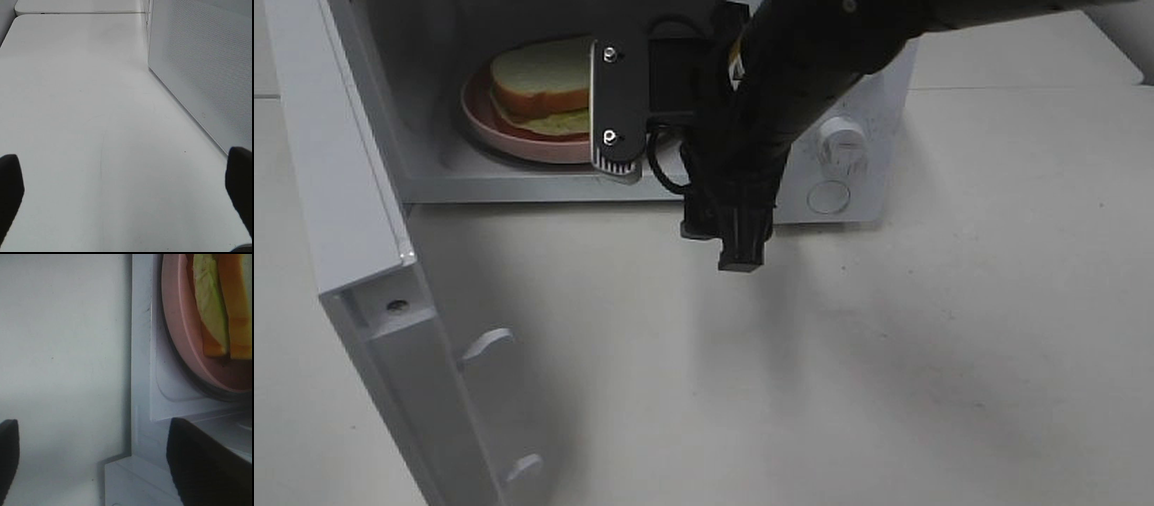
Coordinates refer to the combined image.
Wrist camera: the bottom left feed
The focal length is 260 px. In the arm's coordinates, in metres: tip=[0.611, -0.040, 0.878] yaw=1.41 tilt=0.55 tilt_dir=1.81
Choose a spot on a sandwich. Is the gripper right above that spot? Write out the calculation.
Sandwich: at (228, 301)
Where the gripper would land: (18, 383)
Gap right in the image ≈ 0.170 m
Gap up in the image ≈ 0.074 m
Image right, in the arm's axes = (cos(yaw), sin(yaw)) = (cos(1.41), sin(1.41)) = (0.160, 0.987)
Image up, in the arm's axes = (-sin(yaw), cos(yaw)) = (-0.987, 0.160)
Move = gap right × image right + gap up × image up = 0.170 × (0.160, 0.987) + 0.074 × (-0.987, 0.160) = (-0.046, 0.180) m
Goal = tip + move = (0.611, -0.040) + (-0.046, 0.180) = (0.565, 0.140) m
Length of the move = √((-0.046)² + 0.180²) = 0.186 m
Lined up (within 0.02 m)? 0.186 ≥ 0.02, so no
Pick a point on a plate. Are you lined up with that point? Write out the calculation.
Plate: at (178, 332)
Where the gripper would land: (18, 383)
Gap right in the image ≈ 0.118 m
Gap up in the image ≈ 0.047 m
Image right, in the arm's axes = (cos(yaw), sin(yaw)) = (cos(1.41), sin(1.41)) = (0.160, 0.987)
Image up, in the arm's axes = (-sin(yaw), cos(yaw)) = (-0.987, 0.160)
Move = gap right × image right + gap up × image up = 0.118 × (0.160, 0.987) + 0.047 × (-0.987, 0.160) = (-0.028, 0.124) m
Goal = tip + move = (0.611, -0.040) + (-0.028, 0.124) = (0.583, 0.084) m
Length of the move = √((-0.028)² + 0.124²) = 0.127 m
Lined up (within 0.02 m)? 0.127 ≥ 0.02, so no
